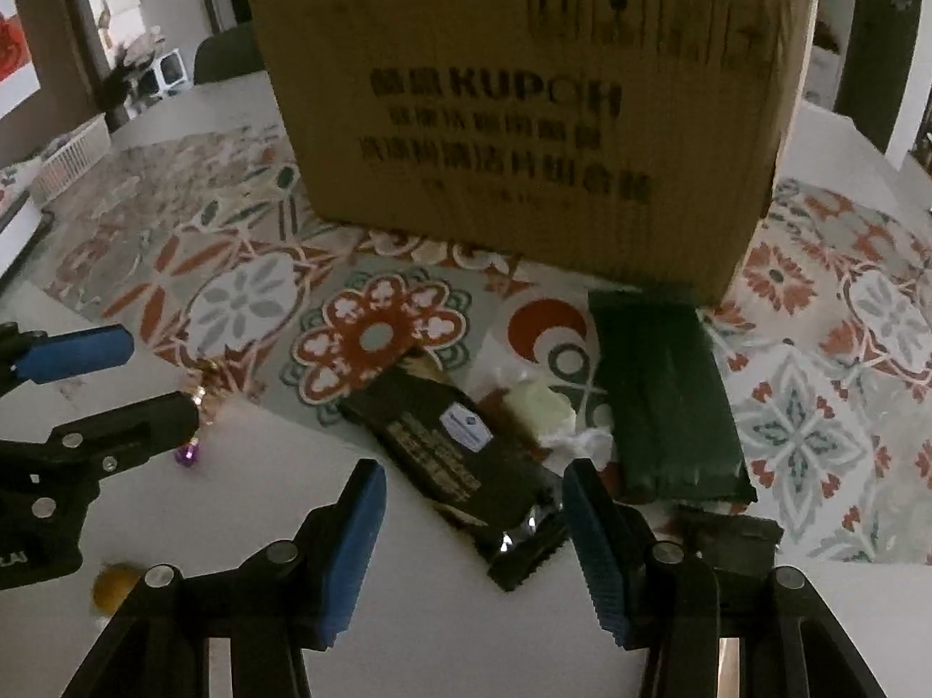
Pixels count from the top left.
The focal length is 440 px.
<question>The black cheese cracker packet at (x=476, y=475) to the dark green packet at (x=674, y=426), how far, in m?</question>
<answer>0.069</answer>
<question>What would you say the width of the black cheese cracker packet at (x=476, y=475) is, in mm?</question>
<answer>30</answer>
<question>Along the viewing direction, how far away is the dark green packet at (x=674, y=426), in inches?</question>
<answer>5.4</answer>
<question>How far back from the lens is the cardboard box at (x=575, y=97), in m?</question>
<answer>0.131</answer>
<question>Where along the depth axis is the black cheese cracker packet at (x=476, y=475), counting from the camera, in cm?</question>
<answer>13.4</answer>
